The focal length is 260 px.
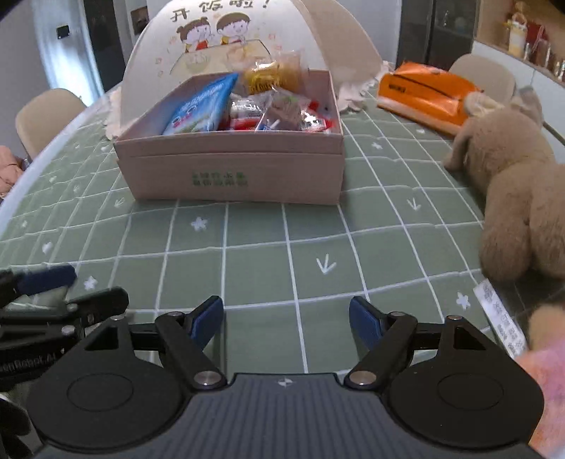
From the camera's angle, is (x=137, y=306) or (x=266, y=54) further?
(x=266, y=54)

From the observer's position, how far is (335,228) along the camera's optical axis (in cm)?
20.2

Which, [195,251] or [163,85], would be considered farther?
[163,85]

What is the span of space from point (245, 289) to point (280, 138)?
0.351ft

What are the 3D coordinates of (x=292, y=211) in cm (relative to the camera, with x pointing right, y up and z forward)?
(0.6, 2.3, 21.6)

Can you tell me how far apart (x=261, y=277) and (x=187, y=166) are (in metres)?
0.108

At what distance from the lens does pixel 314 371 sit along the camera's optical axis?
0.135 meters

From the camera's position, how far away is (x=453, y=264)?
0.175 metres

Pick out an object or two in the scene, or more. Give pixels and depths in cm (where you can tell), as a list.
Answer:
- brown biscuit packet (283, 109): 25.3 cm
- domed food cover (230, 35): 31.9 cm
- orange pouch (424, 92): 30.0 cm
- yellow noodle packet (272, 76): 26.6 cm
- tan plush toy (512, 177)
- pink cardboard box (230, 141): 18.1 cm

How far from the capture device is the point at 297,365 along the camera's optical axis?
0.138 meters

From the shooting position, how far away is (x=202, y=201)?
0.749 feet

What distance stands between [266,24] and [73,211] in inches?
15.18

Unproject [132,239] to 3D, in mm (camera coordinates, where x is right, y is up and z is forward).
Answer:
(-133, 0, 202)

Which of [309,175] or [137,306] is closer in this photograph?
[137,306]

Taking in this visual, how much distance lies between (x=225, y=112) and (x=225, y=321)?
0.201 m

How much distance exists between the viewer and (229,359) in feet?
0.461

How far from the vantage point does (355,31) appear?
466mm

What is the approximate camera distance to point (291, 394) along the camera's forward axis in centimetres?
5.1
